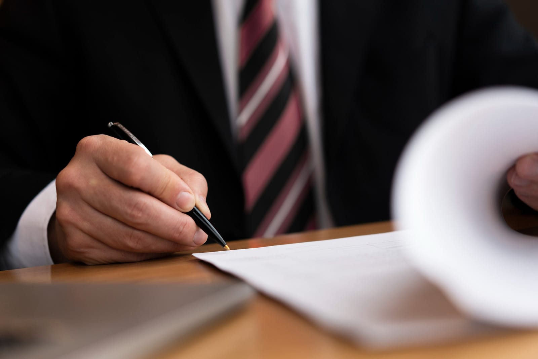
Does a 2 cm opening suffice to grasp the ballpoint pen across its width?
yes
